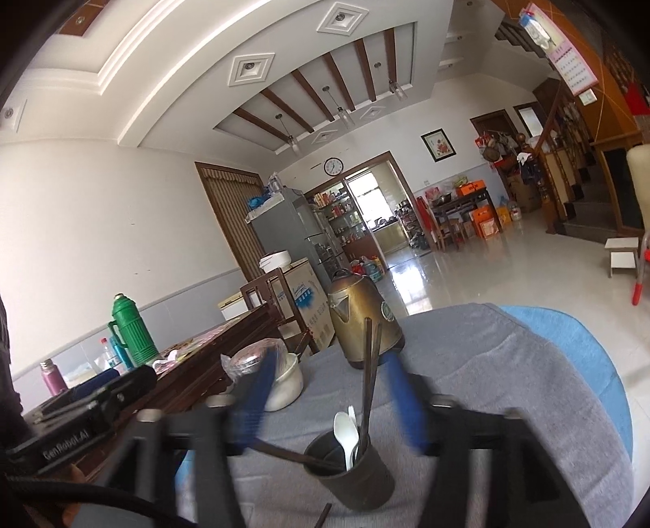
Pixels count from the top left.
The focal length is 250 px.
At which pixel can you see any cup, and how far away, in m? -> x=358, y=475, 0.20 meters
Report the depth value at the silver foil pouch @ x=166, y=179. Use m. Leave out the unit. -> Silver foil pouch not visible.
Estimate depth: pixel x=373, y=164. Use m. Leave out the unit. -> 4.15
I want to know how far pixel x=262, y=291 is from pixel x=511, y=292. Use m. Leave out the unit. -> 1.92
